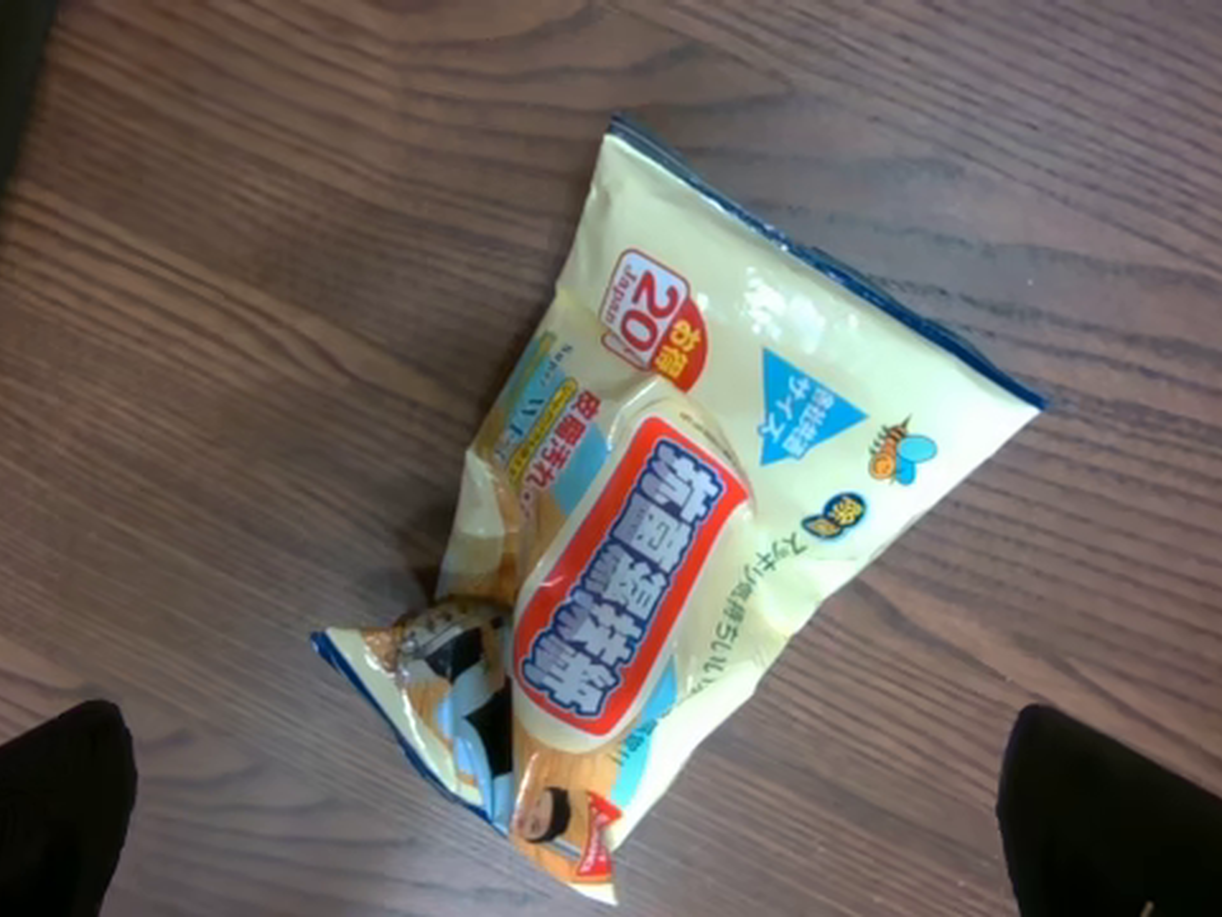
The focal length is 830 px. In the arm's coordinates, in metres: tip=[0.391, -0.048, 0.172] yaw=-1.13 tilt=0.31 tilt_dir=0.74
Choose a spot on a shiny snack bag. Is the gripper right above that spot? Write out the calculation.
Shiny snack bag: pixel (739, 421)
Going straight down, the gripper lands at: (594, 514)
Gap right in the image ≈ 0.037 m
Gap up in the image ≈ 0.025 m
Image right, in the arm's axes = (cos(yaw), sin(yaw)) = (cos(-1.13), sin(-1.13)) = (0.427, -0.904)
Image up, in the arm's axes = (-sin(yaw), cos(yaw)) = (0.904, 0.427)
Move = gap right * image right + gap up * image up = 0.037 * (0.427, -0.904) + 0.025 * (0.904, 0.427) = (0.038, -0.023) m
Target = tip + move = (0.391, -0.048) + (0.038, -0.023) = (0.429, -0.071) m
Distance to move = sqrt(0.038^2 + (-0.023)^2) = 0.044 m
Lined up (within 0.02 m)? 0.044 >= 0.02, so no
